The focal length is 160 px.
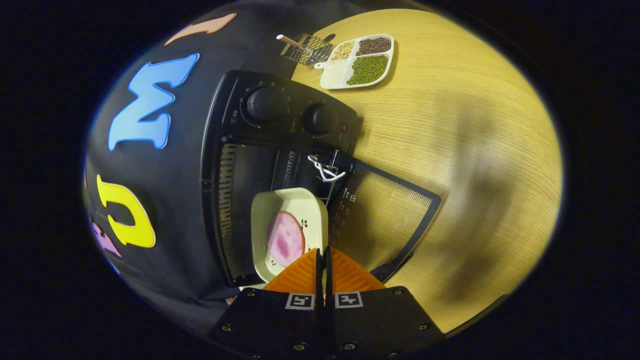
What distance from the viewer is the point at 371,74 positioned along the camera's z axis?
17.5 cm

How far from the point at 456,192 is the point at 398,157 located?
0.084 meters

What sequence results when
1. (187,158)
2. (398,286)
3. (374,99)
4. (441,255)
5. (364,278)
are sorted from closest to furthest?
(398,286), (364,278), (441,255), (374,99), (187,158)

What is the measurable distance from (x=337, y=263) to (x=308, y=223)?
61mm

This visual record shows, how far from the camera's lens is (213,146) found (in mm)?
116

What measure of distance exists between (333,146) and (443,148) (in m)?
0.135

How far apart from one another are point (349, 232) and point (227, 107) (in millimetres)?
200

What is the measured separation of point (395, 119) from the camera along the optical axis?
17.2cm

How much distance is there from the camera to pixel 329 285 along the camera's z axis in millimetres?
82

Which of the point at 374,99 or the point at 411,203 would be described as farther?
the point at 374,99

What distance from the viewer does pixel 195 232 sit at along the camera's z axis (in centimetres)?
42.7

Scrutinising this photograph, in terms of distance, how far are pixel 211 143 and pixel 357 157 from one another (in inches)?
7.37

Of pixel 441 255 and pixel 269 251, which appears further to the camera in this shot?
pixel 269 251

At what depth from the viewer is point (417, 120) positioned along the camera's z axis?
148mm

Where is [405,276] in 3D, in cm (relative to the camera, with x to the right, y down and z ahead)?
(10.9, 13.5, 15.2)

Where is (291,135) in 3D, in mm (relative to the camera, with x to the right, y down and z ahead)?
(-31, -58, 159)

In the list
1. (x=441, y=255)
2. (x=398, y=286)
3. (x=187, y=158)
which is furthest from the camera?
(x=187, y=158)

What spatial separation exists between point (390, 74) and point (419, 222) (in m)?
0.221

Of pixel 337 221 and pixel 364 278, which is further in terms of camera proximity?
pixel 337 221

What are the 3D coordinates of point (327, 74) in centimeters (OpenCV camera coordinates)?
(1.3, -23.8, 23.8)

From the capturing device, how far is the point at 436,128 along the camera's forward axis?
13.1 cm

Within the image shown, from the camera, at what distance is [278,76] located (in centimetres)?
11.5

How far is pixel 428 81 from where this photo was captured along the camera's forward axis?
0.122 meters
